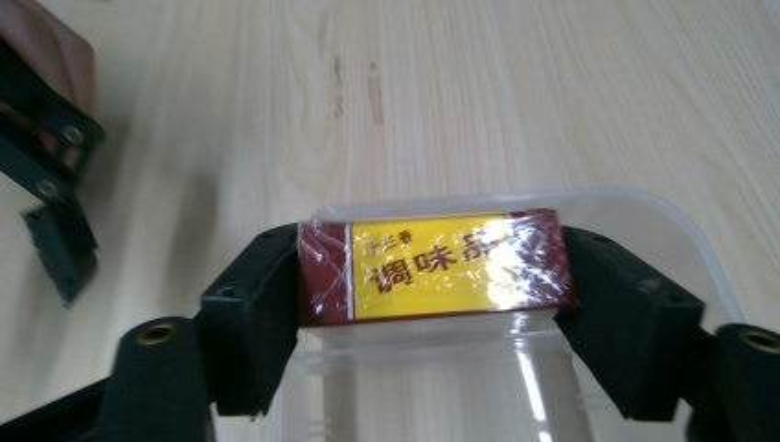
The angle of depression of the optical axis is 66°.
